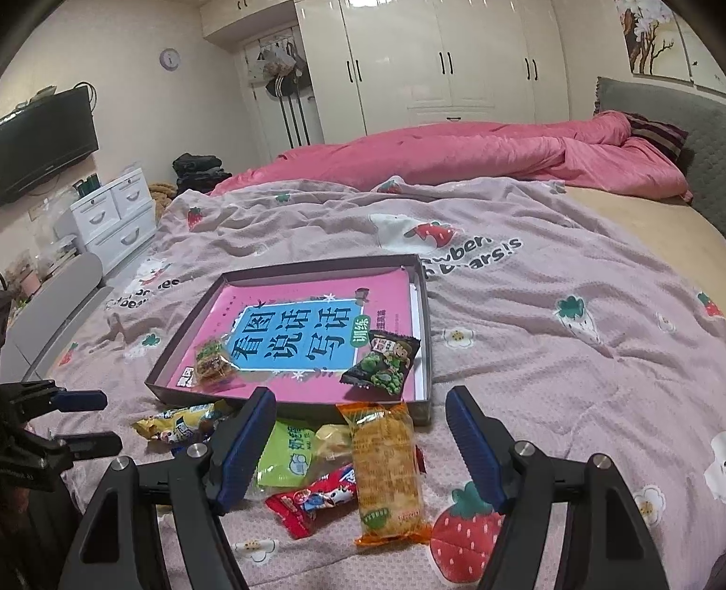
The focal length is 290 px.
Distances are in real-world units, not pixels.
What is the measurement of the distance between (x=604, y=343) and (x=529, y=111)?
110.25 inches

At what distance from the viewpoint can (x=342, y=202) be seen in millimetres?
616

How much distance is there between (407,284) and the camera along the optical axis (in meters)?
0.36

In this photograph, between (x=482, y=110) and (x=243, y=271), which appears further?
(x=482, y=110)

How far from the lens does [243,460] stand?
0.241ft

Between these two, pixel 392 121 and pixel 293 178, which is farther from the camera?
pixel 392 121

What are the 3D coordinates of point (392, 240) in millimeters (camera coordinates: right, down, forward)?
(47, -88, 463)

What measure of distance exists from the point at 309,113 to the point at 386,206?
3006 mm

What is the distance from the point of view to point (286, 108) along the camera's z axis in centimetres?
276.6

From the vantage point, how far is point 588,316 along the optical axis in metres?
0.25

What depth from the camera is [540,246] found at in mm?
361

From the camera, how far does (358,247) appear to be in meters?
0.48

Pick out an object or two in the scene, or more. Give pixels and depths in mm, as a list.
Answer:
- green pack [290,451]: 185 mm
- dark pea pack [382,361]: 243 mm
- red pack [314,501]: 154 mm
- pink book [314,333]: 323 mm
- orange pack [389,470]: 149 mm
- gold snack [212,360]: 270 mm

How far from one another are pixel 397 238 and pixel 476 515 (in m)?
0.40

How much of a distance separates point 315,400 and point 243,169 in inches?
128.42

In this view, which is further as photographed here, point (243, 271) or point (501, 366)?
point (243, 271)

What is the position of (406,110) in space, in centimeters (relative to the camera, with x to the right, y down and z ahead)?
(38.2, -165.5, 220.2)

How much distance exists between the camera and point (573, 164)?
0.68m
